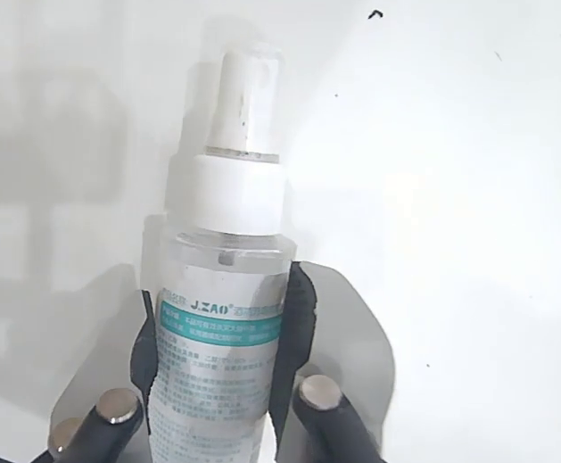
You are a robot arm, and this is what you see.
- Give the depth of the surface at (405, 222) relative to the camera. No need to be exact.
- 15 cm
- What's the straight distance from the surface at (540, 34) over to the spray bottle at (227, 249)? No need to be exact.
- 12 cm
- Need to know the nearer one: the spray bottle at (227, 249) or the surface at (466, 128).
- The spray bottle at (227, 249)
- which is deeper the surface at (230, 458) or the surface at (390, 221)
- The surface at (390, 221)
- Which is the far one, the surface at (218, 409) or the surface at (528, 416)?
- The surface at (528, 416)
